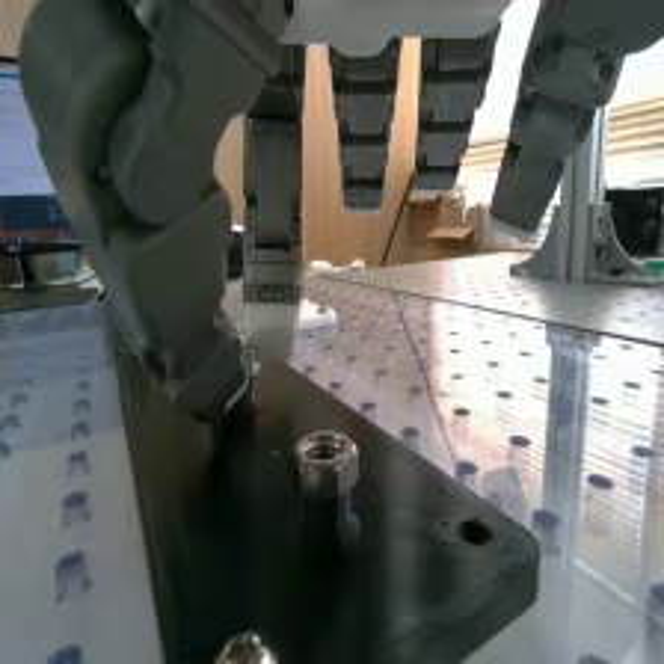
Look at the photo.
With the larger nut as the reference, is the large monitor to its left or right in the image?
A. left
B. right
A
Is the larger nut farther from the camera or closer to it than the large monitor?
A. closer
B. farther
A
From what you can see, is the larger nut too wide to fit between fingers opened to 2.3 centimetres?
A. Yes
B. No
B
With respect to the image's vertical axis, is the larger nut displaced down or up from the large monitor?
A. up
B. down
B
